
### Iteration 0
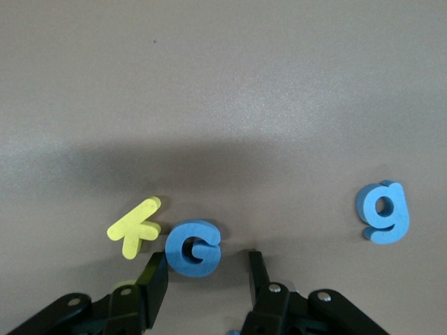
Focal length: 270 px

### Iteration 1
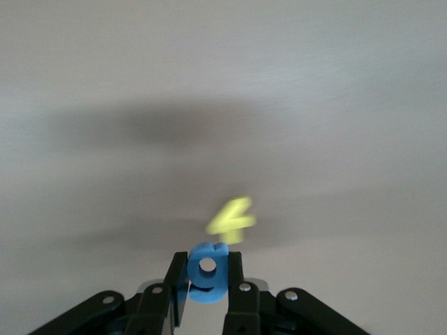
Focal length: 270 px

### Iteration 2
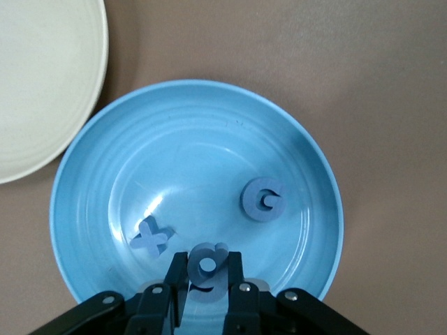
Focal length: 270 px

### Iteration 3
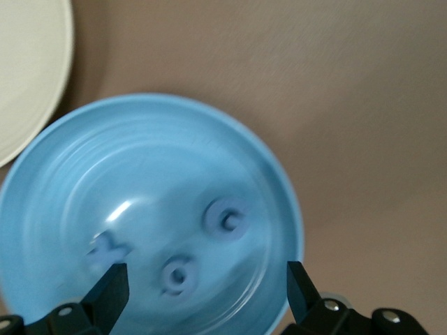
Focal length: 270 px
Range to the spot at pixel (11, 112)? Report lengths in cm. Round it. 18 centimeters
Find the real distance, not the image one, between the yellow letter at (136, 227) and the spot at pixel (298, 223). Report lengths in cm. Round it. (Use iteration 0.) 9 centimeters
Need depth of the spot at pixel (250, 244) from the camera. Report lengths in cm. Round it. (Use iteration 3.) 20 centimeters
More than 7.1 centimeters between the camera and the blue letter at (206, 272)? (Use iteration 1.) yep
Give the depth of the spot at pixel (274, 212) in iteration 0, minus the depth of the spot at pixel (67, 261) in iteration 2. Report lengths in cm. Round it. -4 centimeters
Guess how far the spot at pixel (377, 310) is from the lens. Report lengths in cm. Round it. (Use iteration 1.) 22 centimeters
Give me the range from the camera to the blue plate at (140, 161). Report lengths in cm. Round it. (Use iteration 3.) 19 centimeters
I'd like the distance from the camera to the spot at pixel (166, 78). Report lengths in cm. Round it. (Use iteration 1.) 18 centimeters
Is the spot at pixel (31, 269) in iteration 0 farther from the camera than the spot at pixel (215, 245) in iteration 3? nope
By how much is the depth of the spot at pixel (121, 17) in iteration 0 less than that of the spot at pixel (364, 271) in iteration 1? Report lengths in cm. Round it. 7 centimeters
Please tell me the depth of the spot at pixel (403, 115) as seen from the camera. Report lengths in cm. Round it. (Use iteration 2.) 19 centimeters
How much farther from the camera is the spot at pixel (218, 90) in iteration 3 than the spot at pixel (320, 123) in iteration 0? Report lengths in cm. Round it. 4 centimeters
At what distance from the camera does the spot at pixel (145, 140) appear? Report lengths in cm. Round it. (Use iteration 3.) 19 centimeters
